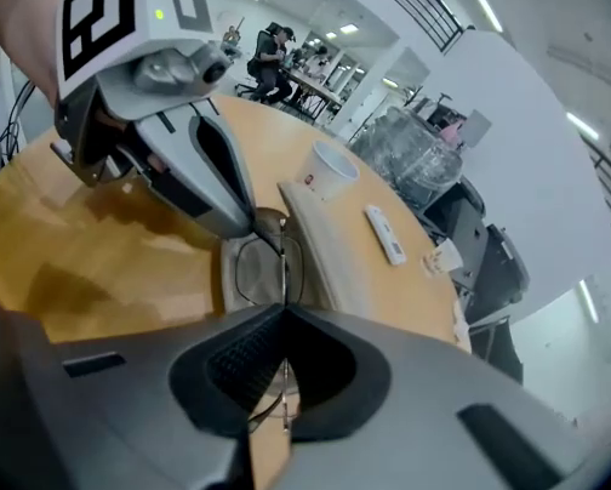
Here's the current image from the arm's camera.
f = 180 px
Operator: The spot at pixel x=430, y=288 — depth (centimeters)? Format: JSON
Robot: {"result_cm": 41.6}
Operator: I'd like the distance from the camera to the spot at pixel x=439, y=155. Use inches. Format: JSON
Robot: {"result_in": 34.4}
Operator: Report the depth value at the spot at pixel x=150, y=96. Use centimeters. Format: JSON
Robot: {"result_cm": 5.3}
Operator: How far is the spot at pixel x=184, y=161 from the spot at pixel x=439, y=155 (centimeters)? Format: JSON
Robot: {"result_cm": 125.1}
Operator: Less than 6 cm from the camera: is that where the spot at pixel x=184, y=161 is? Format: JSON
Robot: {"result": false}
